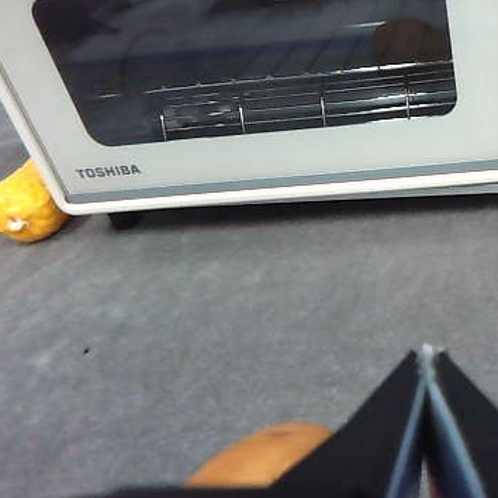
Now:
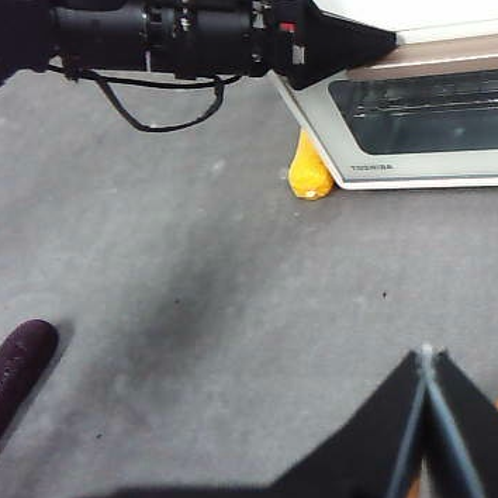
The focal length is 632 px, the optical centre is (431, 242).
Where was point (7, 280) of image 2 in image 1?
out of view
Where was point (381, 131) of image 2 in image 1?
[119, 99]
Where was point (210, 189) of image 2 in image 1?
out of view
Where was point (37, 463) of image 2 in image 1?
out of view
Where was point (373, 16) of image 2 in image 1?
out of view
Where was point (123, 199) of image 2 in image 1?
out of view
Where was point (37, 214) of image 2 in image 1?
out of view
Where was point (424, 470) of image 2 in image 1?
on the gripper
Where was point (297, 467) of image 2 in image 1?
on the gripper
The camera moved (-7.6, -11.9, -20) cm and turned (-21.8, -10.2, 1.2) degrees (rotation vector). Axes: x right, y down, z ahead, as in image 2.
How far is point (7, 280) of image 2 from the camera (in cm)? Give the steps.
Match in image 1: out of view, so can't triangulate
Estimated depth ≈ 69.3 cm
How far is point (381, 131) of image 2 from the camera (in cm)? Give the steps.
Match in image 1: (119, 99)
Lens distortion: small
With the camera's turn undone = (119, 99) rotated by (21.8, 10.2, -1.2) degrees = (204, -163)
Disparity in y = -163 - 131 = -294 px
Pixels from centre = -163 - 242 = -405 px
Depth = (focal length × move down - pixels from centre × move ahead) / disparity = (632 × (-11.9) - (-405) × (-20)) / (-294) = (-7520.8 - 8100) / (-294) = -15620.8 / (-294) = 53.1 cm
